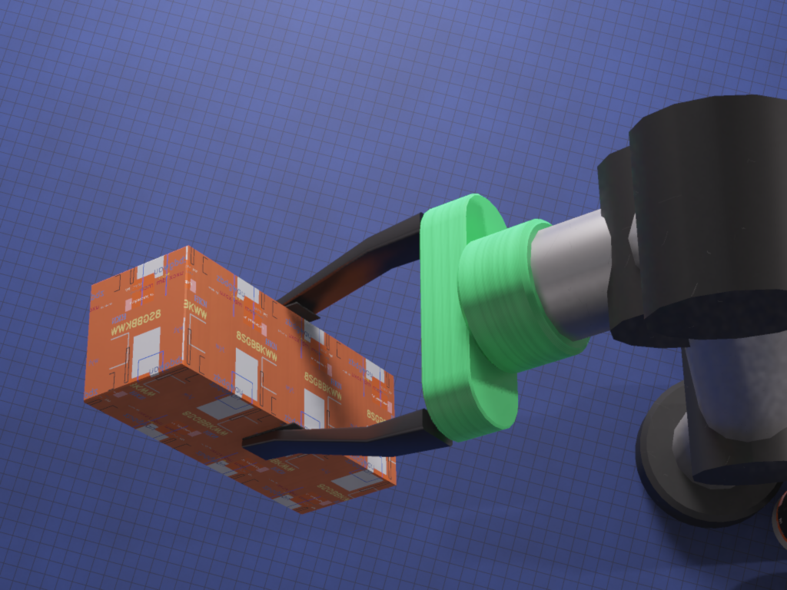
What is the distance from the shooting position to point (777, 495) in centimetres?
130.7

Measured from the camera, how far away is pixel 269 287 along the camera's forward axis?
134.9 centimetres

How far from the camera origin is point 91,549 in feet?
4.246

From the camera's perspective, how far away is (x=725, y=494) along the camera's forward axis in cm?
127.2

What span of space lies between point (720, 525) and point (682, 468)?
0.175ft

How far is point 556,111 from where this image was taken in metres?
1.388

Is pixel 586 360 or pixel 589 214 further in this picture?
pixel 586 360

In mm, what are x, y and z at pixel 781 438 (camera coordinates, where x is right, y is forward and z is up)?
(233, 1119, -86)

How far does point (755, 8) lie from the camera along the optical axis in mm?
1413

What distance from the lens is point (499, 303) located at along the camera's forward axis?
0.935 metres

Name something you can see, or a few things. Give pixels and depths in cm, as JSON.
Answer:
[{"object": "box", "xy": [231, 378], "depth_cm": 98.9}]

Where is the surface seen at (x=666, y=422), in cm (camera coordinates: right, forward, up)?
(18.9, 128.6, -8.8)

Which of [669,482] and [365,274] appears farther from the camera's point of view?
[669,482]

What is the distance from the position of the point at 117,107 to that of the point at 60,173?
0.216 ft

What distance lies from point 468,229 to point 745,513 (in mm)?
396

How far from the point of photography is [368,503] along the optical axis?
4.279 ft

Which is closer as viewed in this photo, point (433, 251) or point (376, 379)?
point (433, 251)

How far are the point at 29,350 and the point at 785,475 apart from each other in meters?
0.540
